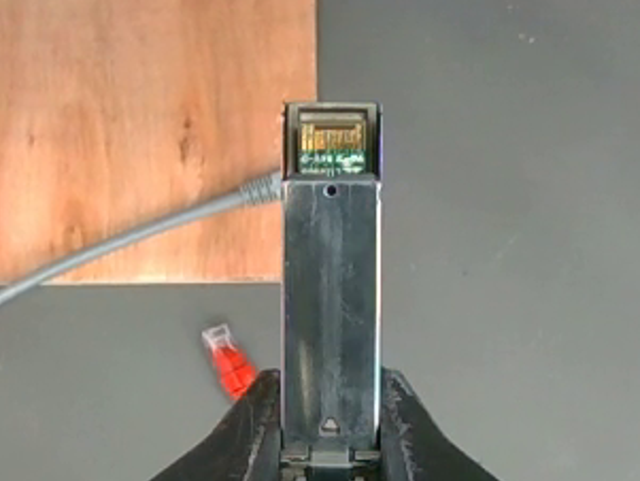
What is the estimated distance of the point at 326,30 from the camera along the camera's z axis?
39.7 cm

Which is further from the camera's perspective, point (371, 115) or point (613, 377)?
point (613, 377)

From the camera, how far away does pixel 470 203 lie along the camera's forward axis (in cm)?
38.2

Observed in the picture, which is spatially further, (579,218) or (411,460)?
(579,218)

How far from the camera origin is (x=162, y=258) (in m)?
0.37

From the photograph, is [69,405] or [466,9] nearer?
[69,405]

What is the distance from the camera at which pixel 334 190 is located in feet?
0.38

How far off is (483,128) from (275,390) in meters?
0.28

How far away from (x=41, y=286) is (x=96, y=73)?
101 mm

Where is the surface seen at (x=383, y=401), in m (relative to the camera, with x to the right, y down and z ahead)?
(0.010, 0.024, 0.125)

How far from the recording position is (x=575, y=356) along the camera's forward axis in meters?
0.37

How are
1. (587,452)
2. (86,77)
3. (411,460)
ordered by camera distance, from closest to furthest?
1. (411,460)
2. (587,452)
3. (86,77)

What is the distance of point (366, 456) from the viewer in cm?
11.9

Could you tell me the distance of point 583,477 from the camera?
36.1 cm

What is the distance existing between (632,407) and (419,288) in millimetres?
108

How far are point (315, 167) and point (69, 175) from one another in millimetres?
287

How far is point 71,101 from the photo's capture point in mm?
385

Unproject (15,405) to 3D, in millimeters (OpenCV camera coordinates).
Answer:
(-138, 75, 374)

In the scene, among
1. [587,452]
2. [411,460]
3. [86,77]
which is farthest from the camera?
[86,77]

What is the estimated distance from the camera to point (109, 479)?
0.37 m

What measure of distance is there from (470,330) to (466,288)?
19mm

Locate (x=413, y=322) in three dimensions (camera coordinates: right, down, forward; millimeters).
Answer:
(42, 37, 374)

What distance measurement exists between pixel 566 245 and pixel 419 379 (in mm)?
91
